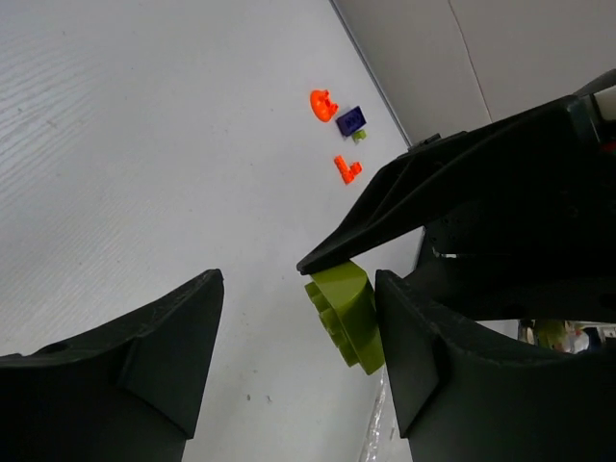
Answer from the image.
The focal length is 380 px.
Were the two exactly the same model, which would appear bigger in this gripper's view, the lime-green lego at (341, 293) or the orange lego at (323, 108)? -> the lime-green lego
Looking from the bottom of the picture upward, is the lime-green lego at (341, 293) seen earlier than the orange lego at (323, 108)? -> yes
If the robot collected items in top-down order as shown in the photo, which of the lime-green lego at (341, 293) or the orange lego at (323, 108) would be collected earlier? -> the orange lego
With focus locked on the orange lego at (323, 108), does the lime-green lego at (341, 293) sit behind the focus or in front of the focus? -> in front of the focus
